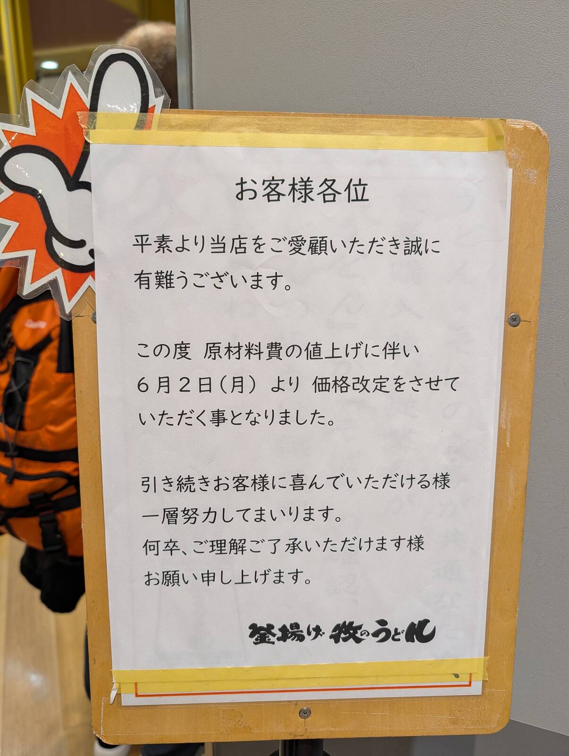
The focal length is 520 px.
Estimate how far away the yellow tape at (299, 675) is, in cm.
42.3
